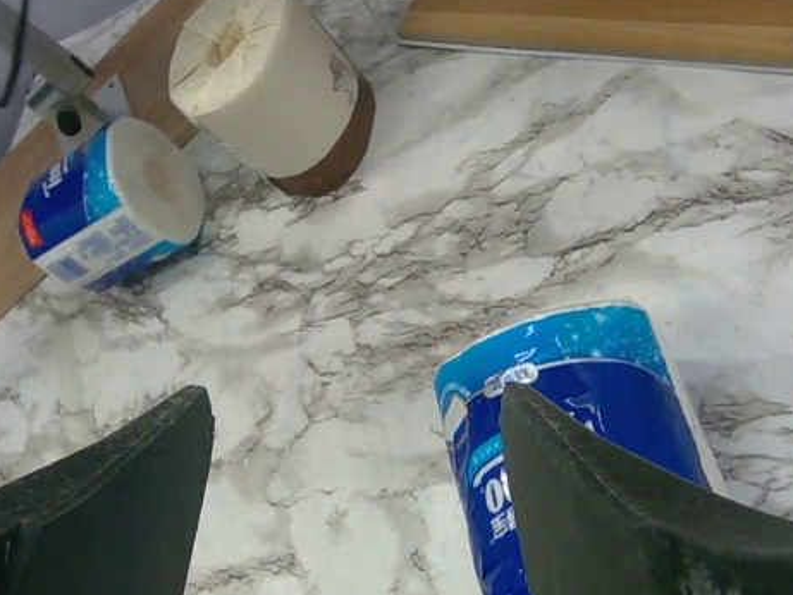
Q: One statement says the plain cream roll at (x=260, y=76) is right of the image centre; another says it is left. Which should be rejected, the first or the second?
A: The first
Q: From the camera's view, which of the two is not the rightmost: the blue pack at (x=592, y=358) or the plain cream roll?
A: The plain cream roll
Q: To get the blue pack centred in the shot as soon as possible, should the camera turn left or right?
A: Right
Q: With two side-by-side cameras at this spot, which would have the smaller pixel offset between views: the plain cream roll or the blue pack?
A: The plain cream roll
